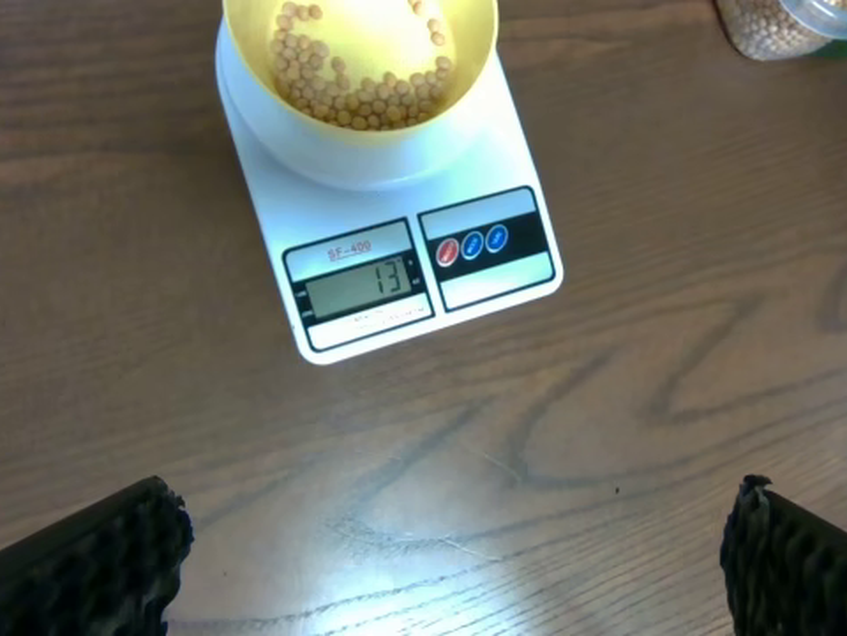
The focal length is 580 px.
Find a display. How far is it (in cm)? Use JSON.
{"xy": [360, 285], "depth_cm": 30.2}
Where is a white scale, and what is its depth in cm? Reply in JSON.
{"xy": [424, 255], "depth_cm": 30.9}
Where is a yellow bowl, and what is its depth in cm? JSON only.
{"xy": [357, 27], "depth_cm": 28.9}
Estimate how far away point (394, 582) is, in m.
0.309
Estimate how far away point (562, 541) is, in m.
0.329
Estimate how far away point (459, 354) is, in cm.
32.8
